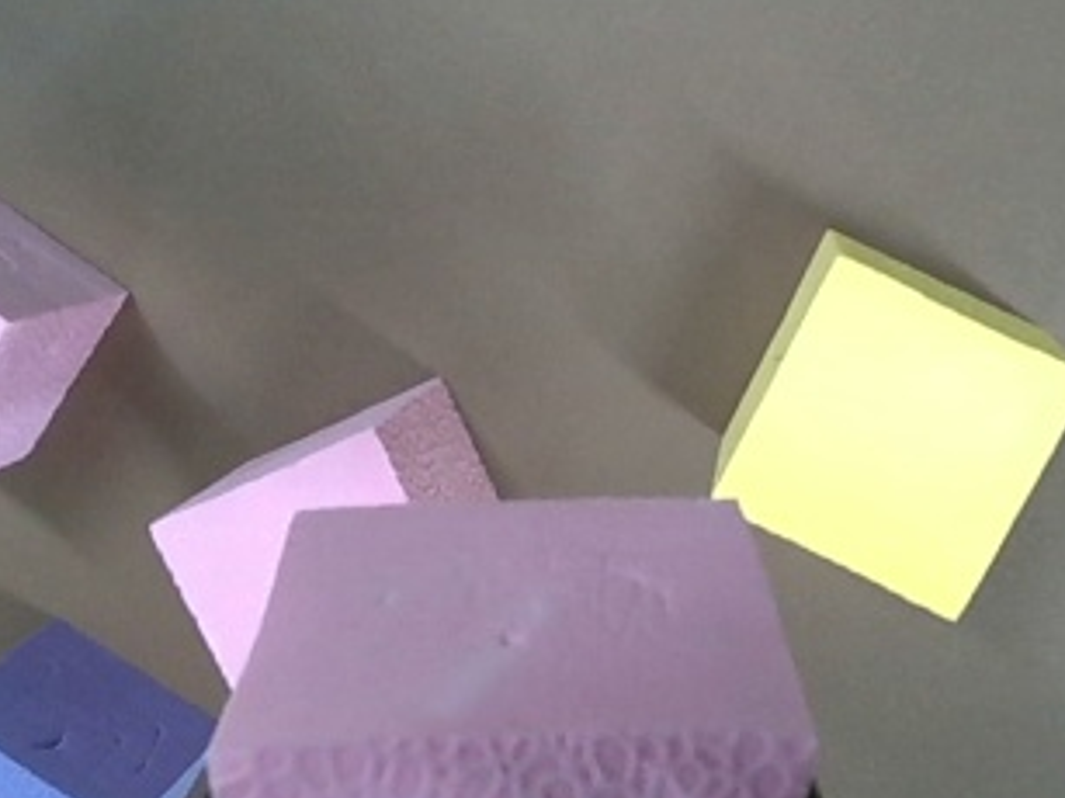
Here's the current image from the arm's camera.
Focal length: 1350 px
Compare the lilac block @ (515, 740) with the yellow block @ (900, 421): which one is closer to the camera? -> The lilac block is closest.
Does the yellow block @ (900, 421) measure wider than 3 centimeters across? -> yep
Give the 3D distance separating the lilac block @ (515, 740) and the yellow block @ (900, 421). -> They're about 18.1 centimeters apart.
